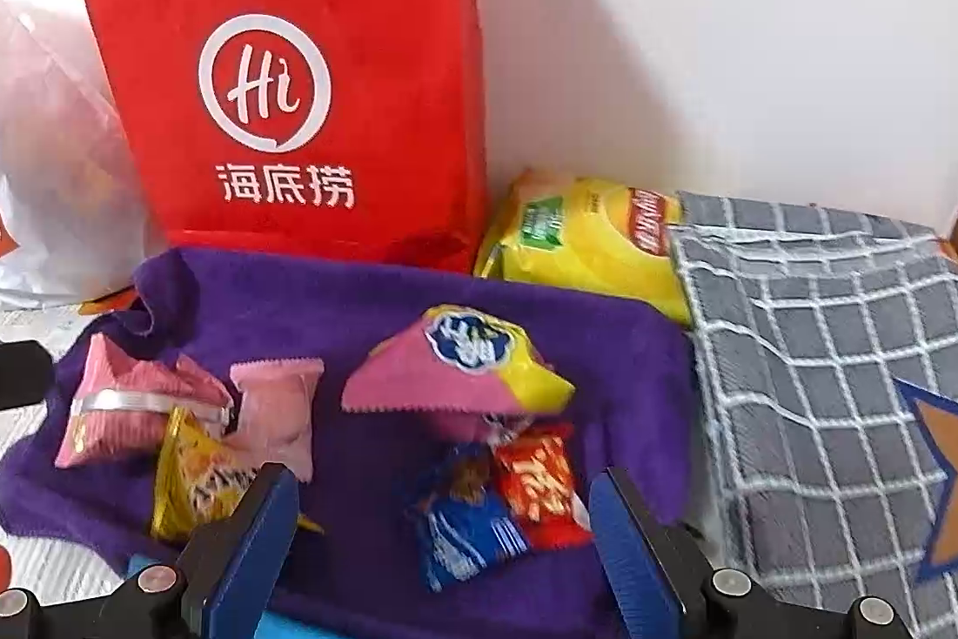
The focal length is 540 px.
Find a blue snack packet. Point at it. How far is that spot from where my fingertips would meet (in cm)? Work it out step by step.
Where the fingertips would meet: pixel (448, 483), depth ≈ 12.9 cm
Blue snack packet: pixel (465, 523), depth ≈ 22.1 cm
Forward = object depth − fingertip depth = 22.1 − 12.9 = 9.2 cm
Right of the fingertips ≈ 0.8 cm
Down from the fingertips ≈ 4.4 cm
Total distance = √(forward² + right² + down²) = √(9.2² + 0.8² + 4.4²) = 10.2 cm
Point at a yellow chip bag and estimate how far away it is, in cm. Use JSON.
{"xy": [595, 236], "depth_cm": 33.0}
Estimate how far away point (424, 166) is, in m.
0.277
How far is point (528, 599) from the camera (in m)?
0.215
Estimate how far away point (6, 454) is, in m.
0.233
